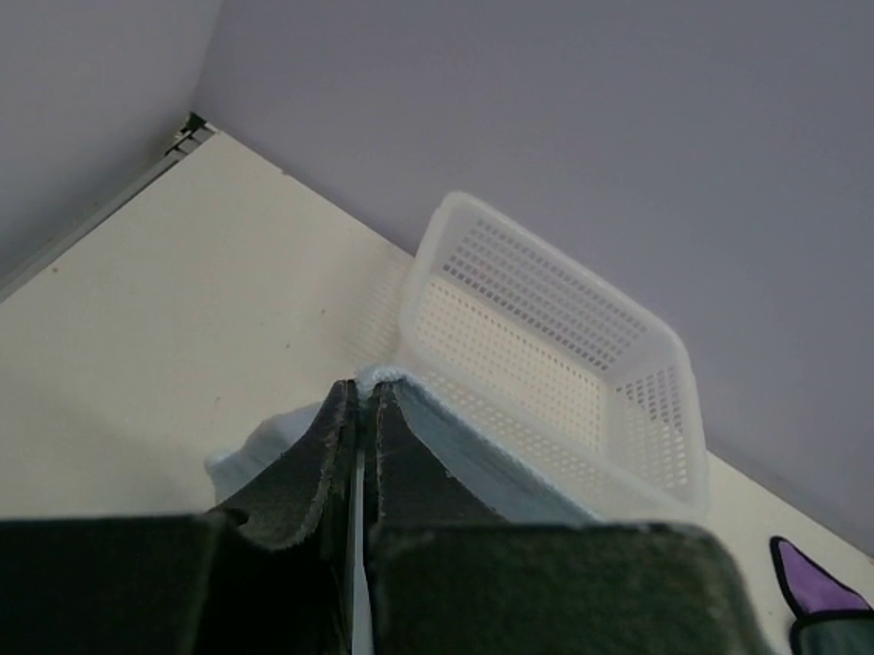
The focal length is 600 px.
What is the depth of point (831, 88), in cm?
53.2
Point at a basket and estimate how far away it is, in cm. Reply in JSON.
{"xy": [539, 354], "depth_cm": 73.6}
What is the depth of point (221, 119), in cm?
70.5
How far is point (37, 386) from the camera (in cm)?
42.9
